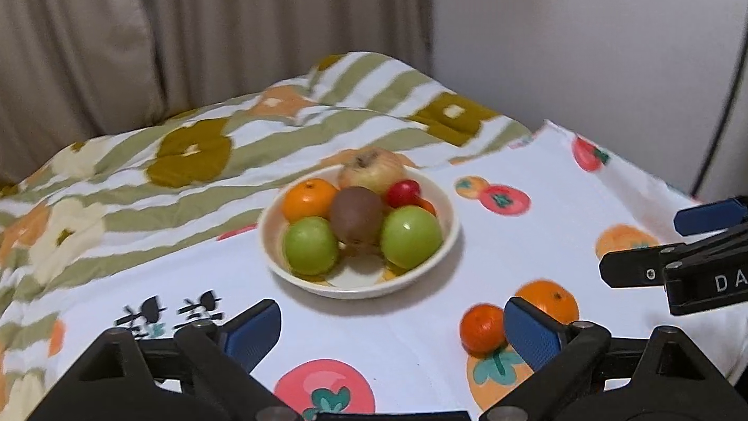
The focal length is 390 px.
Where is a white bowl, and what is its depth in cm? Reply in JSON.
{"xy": [392, 283], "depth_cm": 30.7}
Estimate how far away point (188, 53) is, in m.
1.12
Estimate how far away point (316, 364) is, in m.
0.29
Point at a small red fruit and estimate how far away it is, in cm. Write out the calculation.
Position in the image: (404, 193)
Endpoints: (385, 196), (420, 190)
Span in pixels = √((420 − 385)² + (196 − 190)²) = 36 px
Real span ≈ 3.3 cm
Depth = focal length × real span / span in pixels = 390 × 3.3 / 36 = 35.8 cm
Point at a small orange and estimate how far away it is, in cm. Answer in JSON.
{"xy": [483, 330], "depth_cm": 27.6}
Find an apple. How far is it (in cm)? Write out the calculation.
Position in the image: (410, 238)
Endpoints: (386, 259), (431, 214)
Span in pixels = √((431 − 386)² + (259 − 214)²) = 64 px
Real span ≈ 5.6 cm
Depth = focal length × real span / span in pixels = 390 × 5.6 / 64 = 34.1 cm
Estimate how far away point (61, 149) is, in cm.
99.8
